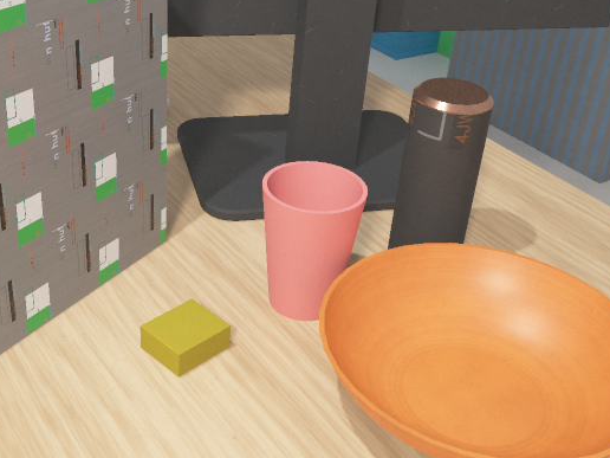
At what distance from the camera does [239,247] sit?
2.075 feet

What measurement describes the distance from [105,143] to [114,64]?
0.05 meters

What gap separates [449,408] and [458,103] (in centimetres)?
19.1

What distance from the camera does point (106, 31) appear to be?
495 millimetres

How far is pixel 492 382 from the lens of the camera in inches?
20.72

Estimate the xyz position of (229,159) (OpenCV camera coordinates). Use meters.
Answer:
(-0.064, -0.059, 0.727)

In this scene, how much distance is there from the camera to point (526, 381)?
0.53m

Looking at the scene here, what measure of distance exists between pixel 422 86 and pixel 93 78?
0.21m

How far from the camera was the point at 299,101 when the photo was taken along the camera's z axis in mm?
682

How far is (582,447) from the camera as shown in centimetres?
46.9

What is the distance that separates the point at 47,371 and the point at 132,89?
180mm

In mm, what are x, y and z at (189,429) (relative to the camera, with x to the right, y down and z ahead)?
(-64, 111, 476)

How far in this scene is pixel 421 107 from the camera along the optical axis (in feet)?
1.84

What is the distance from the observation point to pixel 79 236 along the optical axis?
1.767 ft

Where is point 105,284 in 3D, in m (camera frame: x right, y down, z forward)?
(-0.135, 0.038, 0.580)

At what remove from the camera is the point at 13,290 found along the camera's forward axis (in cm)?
50.2
